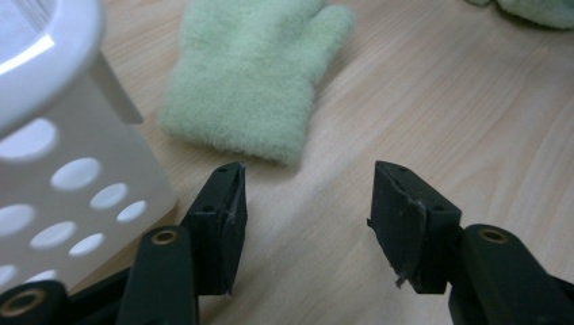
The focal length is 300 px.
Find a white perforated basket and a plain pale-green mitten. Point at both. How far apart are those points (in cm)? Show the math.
White perforated basket: pixel (87, 192), depth: about 7.0 cm
Plain pale-green mitten: pixel (261, 44), depth: about 12.7 cm
Gap across the image: about 6.9 cm
Depth gap = 12.7 - 7.0 = 5.7 cm
Straight-line distance = sqrt(gap across the image^2 + depth gap^2) = sqrt(6.9^2 + 5.7^2) = 8.9 cm
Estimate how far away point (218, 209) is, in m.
0.070
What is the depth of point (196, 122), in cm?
11.4
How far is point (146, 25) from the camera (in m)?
0.160
